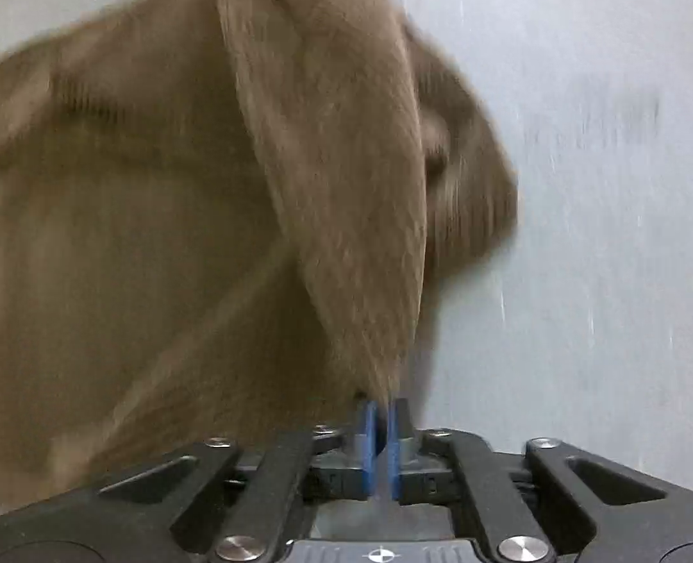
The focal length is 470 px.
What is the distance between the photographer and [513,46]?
1.213 ft

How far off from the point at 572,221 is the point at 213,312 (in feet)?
0.722

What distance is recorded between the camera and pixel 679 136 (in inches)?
12.36

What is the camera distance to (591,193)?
11.32 inches

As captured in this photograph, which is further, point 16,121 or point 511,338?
point 16,121

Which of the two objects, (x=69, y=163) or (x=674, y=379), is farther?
(x=69, y=163)

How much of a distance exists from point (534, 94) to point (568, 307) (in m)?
0.185

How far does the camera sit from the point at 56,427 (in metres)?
0.236

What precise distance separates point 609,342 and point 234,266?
21.2 cm

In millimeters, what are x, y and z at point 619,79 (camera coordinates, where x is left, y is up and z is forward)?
(-236, 182, 349)

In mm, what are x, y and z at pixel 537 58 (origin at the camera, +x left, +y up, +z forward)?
(-161, 195, 361)

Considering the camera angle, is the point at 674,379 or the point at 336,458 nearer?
the point at 336,458

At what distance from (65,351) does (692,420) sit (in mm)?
366

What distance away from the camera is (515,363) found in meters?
0.235

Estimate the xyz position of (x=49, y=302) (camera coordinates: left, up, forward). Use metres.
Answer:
(0.192, -0.012, 0.269)

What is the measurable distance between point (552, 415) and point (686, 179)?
0.735 feet

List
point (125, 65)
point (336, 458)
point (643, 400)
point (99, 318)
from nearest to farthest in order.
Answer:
point (336, 458) → point (643, 400) → point (99, 318) → point (125, 65)

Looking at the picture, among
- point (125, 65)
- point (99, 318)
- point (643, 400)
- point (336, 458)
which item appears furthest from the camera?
point (125, 65)

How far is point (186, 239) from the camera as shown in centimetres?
27.7

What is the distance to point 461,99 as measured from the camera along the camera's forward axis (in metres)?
0.262

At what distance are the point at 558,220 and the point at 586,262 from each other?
0.033 metres

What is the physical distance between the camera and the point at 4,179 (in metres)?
0.311

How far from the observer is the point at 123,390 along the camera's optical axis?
24.1 centimetres
